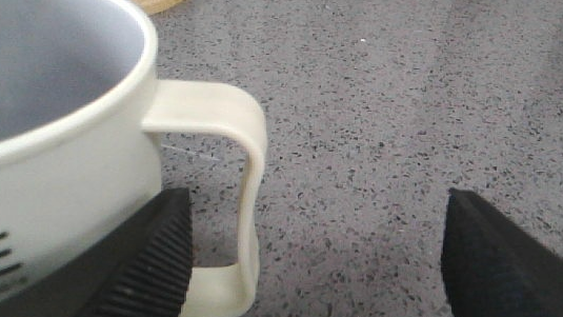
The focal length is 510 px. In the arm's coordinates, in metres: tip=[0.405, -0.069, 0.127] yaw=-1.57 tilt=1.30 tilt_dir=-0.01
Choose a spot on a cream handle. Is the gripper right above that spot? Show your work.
Cream handle: pixel (198, 107)
Where the gripper would land: below the picture
Error right in the picture ≈ -0.030 m
Error up in the picture ≈ 0.020 m
Picture right, in the arm's axes = (cos(yaw), sin(yaw)) = (cos(-1.57), sin(-1.57)) = (0.001, -1.000)
Picture up, in the arm's axes = (-sin(yaw), cos(yaw)) = (1.000, 0.001)
Move = error right × picture right + error up × picture up = -0.030 × (0.001, -1.000) + 0.020 × (1.000, 0.001) = (0.020, 0.030) m
Goal = tip + move = (0.405, -0.069) + (0.020, 0.030) = (0.425, -0.039) m
Length of the move = √(0.020² + 0.030²) = 0.036 m
Lined up (within 0.02 m)? 0.036 ≥ 0.02, so no
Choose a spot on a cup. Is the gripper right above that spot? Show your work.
Cup: pixel (93, 166)
Where the gripper would land: below the picture
Error right in the picture ≈ -0.047 m
Error up in the picture ≈ 0.000 m
Picture right, in the arm's axes = (cos(yaw), sin(yaw)) = (cos(-1.57), sin(-1.57)) = (0.001, -1.000)
Picture up, in the arm's axes = (-sin(yaw), cos(yaw)) = (1.000, 0.001)
Move = error right × picture right + error up × picture up = -0.047 × (0.001, -1.000) + 0.000 × (1.000, 0.001) = (0.000, 0.047) m
Goal = tip + move = (0.405, -0.069) + (0.000, 0.047) = (0.405, -0.022) m
Length of the move = √(0.000² + 0.047²) = 0.047 m
Lined up (within 0.02 m)? 0.047 ≥ 0.02, so no
